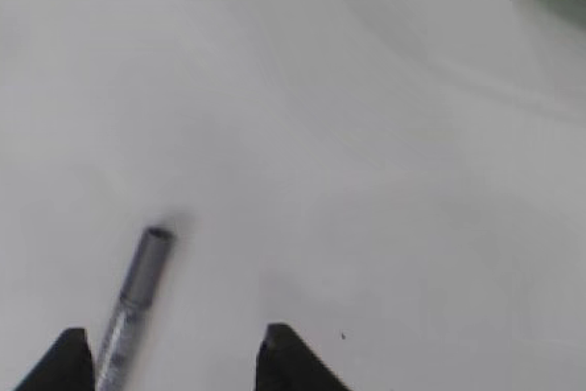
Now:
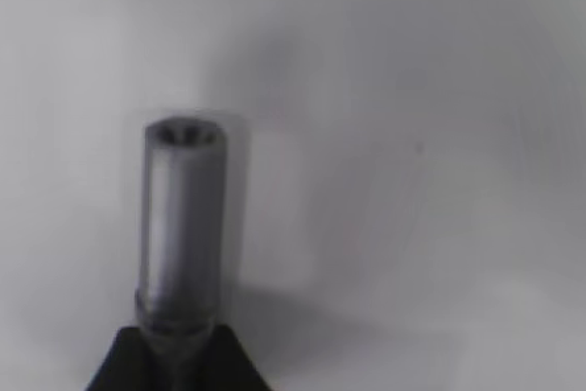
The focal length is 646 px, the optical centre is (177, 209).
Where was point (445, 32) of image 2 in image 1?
[233, 171]
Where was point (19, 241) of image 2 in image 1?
[60, 238]
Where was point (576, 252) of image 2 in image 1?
[287, 265]
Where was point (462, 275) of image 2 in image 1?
[244, 271]
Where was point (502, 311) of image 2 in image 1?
[261, 290]
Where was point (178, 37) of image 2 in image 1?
[139, 161]
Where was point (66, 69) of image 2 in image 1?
[95, 167]
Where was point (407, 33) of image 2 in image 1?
[220, 170]
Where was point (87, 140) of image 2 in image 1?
[98, 196]
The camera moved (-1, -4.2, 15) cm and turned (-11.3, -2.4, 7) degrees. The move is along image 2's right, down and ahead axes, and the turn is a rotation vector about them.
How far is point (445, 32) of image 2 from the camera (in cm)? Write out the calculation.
Same point in image 1: (233, 171)
Lens distortion: small
Without the rotation = (233, 171) rotated by (11.3, 2.4, -7) degrees = (249, 31)
Parallax in x = 249 - 445 = -196 px
Pixels from centre = 249 - 177 = 72 px
Depth = (focal length × move right - pixels from centre × move ahead) / parallax = (646 × (-1) - 72 × 15) / (-196) = (-646 - 1080) / (-196) = -1726 / (-196) = 8.8 cm
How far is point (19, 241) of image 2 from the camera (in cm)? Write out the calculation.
Same point in image 1: (60, 238)
Lens distortion: small
Without the rotation = (60, 238) rotated by (11.3, 2.4, -7) degrees = (83, 123)
Parallax in y = 123 - 241 = -118 px
Pixels from centre = 123 - 209 = -86 px
Depth = (focal length × move down - pixels from centre × move ahead) / parallax = (646 × (-4.2) - (-86) × 15) / (-118) = (-2713.2 - (-1290)) / (-118) = -1423.2 / (-118) = 12.1 cm
